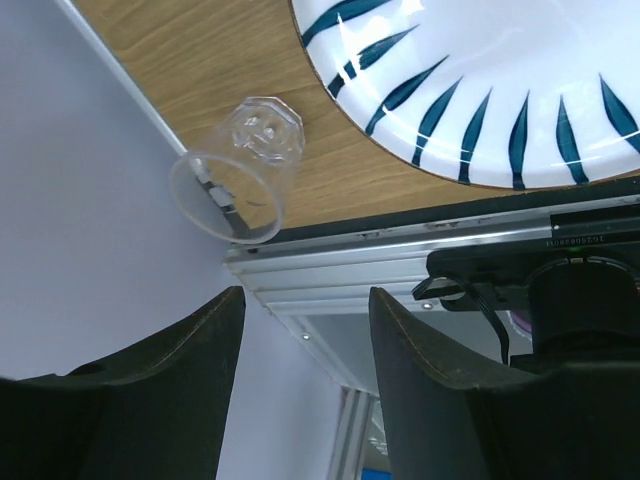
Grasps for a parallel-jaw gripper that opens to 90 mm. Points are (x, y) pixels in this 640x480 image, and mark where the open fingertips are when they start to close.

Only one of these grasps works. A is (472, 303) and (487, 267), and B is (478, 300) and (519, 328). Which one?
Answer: B

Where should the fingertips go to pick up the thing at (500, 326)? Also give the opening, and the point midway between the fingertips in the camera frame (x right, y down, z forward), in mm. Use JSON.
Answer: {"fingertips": [[482, 318], [517, 311]], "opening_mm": 29, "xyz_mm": [148, 59, 325]}

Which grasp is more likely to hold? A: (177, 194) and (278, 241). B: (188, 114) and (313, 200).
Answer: B

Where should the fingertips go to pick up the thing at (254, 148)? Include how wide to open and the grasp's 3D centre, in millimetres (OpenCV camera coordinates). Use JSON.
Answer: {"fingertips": [[166, 158], [282, 232]], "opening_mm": 90, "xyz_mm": [-64, -32, 265]}

